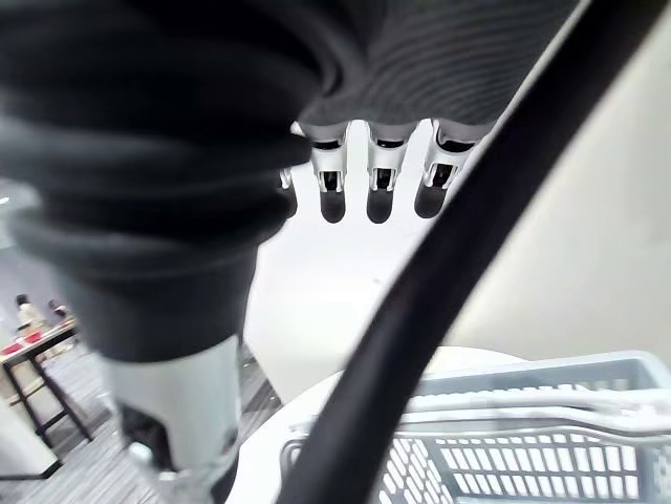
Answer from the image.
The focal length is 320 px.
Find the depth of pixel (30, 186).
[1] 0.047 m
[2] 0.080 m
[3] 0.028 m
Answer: 2
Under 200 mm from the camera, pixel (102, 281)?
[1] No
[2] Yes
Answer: 2
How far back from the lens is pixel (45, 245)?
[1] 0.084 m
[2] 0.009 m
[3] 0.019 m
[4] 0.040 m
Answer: 1
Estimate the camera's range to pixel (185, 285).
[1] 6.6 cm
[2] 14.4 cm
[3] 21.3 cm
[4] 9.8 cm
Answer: 4
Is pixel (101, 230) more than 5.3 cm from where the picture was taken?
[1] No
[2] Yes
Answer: 2
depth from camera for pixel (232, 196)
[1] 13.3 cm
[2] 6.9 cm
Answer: 2
